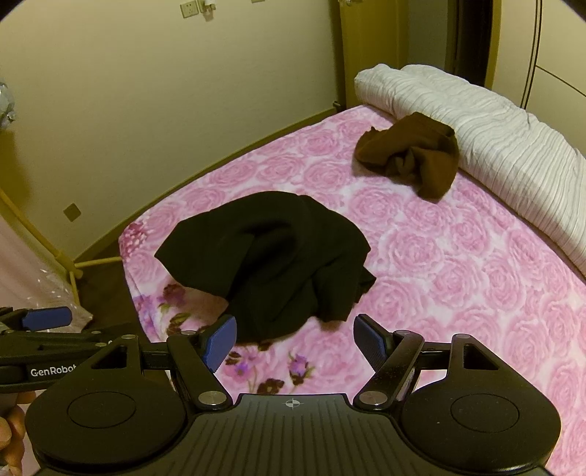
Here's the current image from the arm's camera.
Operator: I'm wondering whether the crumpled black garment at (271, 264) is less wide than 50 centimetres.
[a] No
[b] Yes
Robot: b
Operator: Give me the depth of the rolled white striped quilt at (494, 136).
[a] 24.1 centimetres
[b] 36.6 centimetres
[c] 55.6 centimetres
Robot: c
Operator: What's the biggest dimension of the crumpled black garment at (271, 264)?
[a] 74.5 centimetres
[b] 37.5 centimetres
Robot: b
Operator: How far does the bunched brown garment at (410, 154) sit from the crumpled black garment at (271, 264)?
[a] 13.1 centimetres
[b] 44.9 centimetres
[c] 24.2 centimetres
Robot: b
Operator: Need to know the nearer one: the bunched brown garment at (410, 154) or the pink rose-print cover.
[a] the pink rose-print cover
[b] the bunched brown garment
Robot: a
